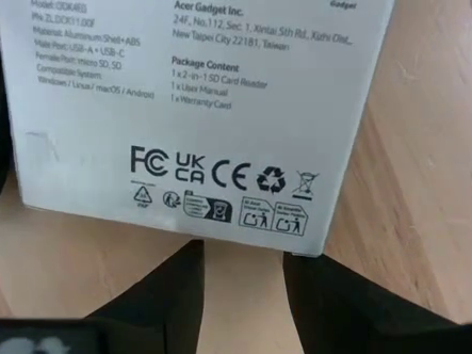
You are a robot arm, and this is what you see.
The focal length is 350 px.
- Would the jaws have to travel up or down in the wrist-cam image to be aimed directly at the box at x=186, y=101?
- Up.
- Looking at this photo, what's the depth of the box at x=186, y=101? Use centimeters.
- 8cm.
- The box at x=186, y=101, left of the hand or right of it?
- Left.
